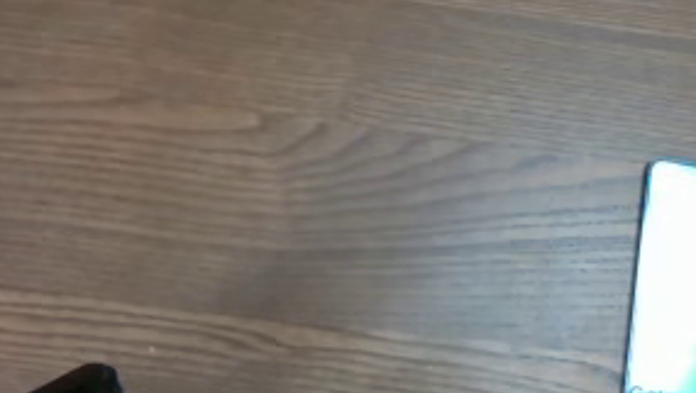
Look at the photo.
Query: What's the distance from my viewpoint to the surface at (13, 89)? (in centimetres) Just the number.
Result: 52.8
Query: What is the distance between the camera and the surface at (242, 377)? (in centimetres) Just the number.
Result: 48.3
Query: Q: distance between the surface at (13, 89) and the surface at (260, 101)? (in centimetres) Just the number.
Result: 14.7
